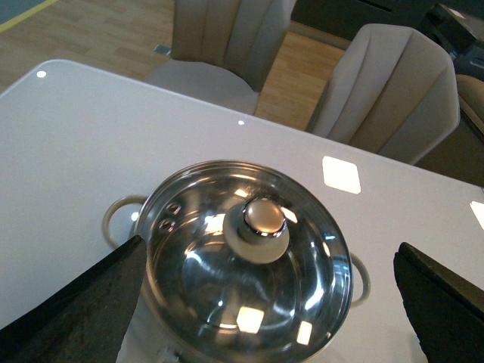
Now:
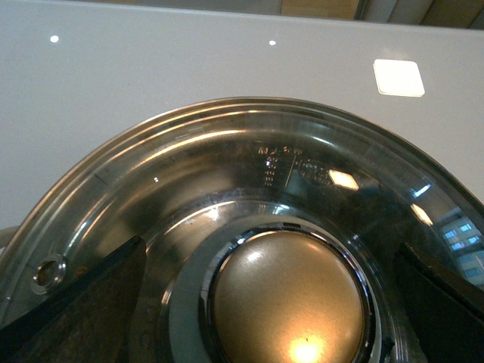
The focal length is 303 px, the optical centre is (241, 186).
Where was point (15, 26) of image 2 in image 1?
[89, 85]
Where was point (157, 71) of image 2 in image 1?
[180, 134]
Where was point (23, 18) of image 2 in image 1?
[95, 80]
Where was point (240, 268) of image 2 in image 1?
[249, 205]
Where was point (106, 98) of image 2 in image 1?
[145, 143]
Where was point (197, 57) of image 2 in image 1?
[205, 131]
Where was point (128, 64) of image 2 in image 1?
[161, 125]
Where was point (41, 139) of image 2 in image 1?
[102, 159]
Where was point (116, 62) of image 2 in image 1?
[154, 122]
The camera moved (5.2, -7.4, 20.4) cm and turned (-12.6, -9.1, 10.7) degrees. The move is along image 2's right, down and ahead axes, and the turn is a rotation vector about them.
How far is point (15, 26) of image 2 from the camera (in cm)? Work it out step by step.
In image 1: (89, 85)
Lens distortion: small
Without the rotation = (89, 85) rotated by (12.6, 9.1, -10.7) degrees = (112, 42)
Parallax in x = 112 − 15 = 97 px
Pixels from centre = 112 − 241 = -129 px
Depth = (focal length × move right − pixels from centre × move ahead) / parallax = (303 × 5.2 − (-129) × 20.4) / 97 = (1575.6 − (-2631.6)) / 97 = 4207.2 / 97 = 43.4 cm
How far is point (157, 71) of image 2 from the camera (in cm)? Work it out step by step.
In image 1: (180, 134)
Lens distortion: small
Without the rotation = (180, 134) rotated by (12.6, 9.1, -10.7) degrees = (211, 72)
Parallax in x = 211 − 157 = 54 px
Pixels from centre = 211 − 241 = -30 px
Depth = (focal length × move right − pixels from centre × move ahead) / parallax = (303 × 5.2 − (-30) × 20.4) / 54 = (1575.6 − (-612)) / 54 = 2187.6 / 54 = 40.5 cm
